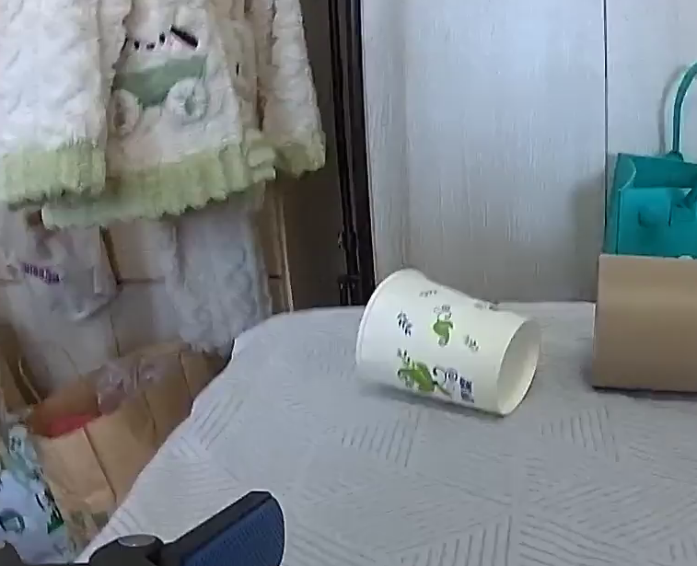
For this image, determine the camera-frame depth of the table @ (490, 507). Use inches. It's roughly 10.7 inches from the lens.
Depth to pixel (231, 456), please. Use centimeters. Close to 32.9 centimeters.
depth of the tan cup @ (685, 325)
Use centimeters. Somewhere near 32.0 centimeters.
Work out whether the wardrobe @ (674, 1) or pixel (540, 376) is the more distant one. That would be the wardrobe @ (674, 1).
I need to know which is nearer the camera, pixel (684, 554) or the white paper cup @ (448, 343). Pixel (684, 554) is in front.
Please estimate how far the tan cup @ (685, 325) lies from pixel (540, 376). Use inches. Looks like 3.7 inches.
